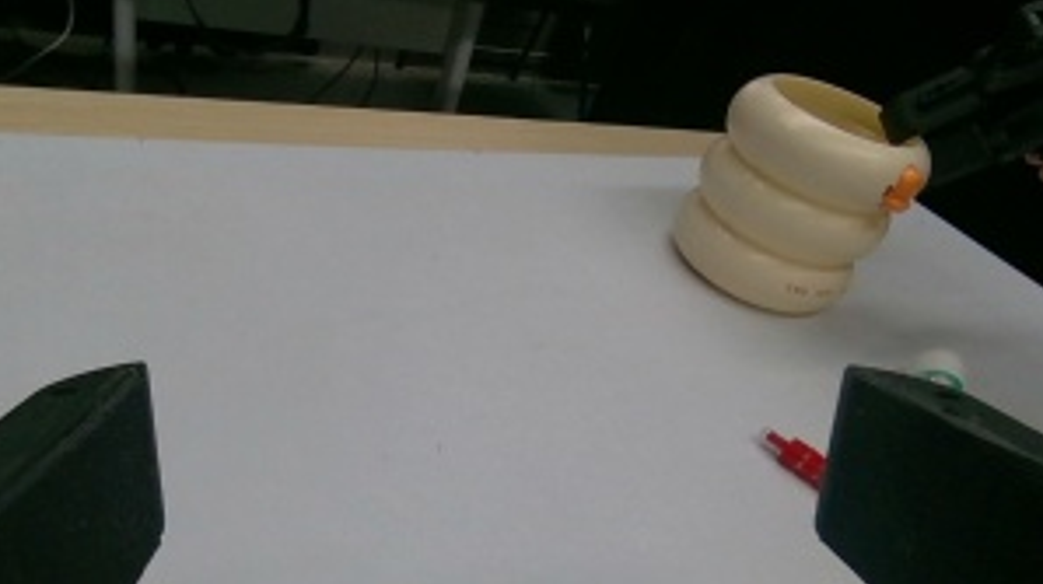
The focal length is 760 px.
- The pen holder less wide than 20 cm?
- Yes.
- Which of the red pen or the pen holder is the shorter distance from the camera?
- The red pen.
